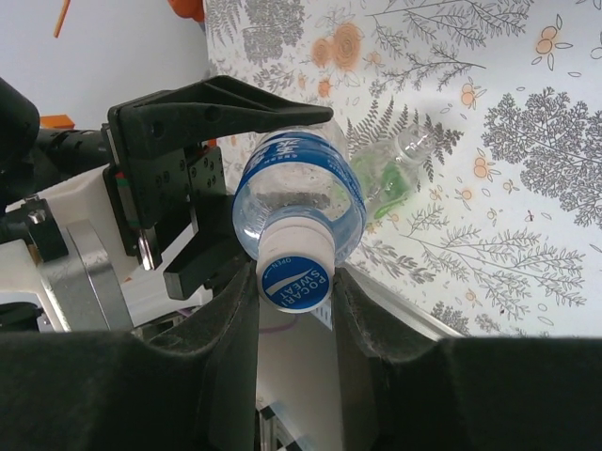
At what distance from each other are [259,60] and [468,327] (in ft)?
1.445

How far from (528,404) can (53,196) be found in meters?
0.172

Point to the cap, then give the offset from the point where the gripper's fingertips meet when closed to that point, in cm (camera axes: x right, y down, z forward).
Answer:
[293, 276], offset (-0.1, 0.0, -1.8)

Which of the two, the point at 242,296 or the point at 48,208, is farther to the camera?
the point at 48,208

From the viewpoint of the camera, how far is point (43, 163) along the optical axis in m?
0.208

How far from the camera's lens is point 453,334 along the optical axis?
14.53 inches

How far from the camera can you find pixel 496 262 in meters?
0.312

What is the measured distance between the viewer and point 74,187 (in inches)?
6.29

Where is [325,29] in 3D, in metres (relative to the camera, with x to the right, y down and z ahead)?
(0.025, -0.215, 0.406)

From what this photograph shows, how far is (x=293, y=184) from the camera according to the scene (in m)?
0.161

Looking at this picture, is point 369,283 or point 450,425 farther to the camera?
point 369,283

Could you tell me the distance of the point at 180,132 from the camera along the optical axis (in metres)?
0.177

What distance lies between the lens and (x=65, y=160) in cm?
20.7

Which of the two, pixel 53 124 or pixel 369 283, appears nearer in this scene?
pixel 369 283

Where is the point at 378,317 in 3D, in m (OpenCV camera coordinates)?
(0.019, 0.023, 0.090)

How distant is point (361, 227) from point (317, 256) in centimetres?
5.3

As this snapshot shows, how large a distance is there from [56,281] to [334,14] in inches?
14.76

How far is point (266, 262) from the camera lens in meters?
0.131
